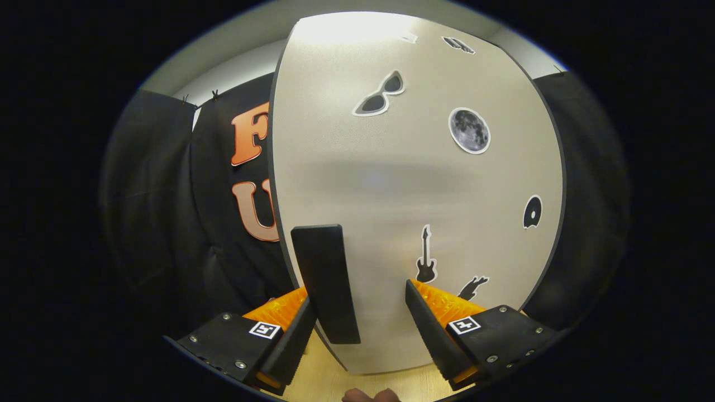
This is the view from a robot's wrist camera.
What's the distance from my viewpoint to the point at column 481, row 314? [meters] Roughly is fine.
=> 0.07 m
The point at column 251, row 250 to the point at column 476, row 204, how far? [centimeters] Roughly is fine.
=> 92 cm
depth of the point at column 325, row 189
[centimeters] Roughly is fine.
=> 14 cm
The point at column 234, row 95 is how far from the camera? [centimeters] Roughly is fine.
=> 67 cm
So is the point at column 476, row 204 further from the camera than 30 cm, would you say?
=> no
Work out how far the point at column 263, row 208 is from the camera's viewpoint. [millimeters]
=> 736 mm
